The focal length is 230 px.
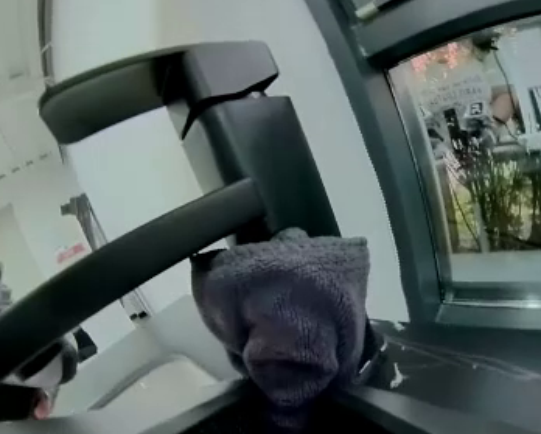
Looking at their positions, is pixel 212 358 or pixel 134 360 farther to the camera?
pixel 134 360

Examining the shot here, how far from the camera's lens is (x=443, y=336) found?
0.10m

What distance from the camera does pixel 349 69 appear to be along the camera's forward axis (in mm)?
333

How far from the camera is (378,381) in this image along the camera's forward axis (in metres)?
0.10

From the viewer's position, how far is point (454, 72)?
0.34 m

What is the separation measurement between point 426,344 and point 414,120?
1.526ft

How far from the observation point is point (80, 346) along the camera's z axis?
4.654ft

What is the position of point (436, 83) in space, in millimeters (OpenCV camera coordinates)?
(307, -274, 377)

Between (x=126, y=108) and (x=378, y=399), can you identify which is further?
(x=126, y=108)

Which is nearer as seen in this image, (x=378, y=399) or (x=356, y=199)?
(x=378, y=399)

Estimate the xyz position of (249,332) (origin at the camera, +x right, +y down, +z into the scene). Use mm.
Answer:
(-9, 44, 83)

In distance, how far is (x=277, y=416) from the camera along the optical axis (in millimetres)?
74

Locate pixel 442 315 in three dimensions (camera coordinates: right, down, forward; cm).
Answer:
(38.4, 20.5, 41.2)

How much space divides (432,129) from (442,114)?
0.04m

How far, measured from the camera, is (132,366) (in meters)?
0.26

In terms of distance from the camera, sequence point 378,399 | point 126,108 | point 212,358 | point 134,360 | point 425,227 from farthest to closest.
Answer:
point 425,227, point 134,360, point 212,358, point 126,108, point 378,399

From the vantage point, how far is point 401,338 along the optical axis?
0.12m

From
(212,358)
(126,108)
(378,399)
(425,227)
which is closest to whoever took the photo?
(378,399)

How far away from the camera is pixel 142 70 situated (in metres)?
0.09

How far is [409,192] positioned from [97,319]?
66.88 inches

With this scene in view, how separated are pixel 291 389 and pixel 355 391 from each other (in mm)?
25

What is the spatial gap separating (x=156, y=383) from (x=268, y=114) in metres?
0.28

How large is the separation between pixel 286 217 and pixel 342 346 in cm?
5.6
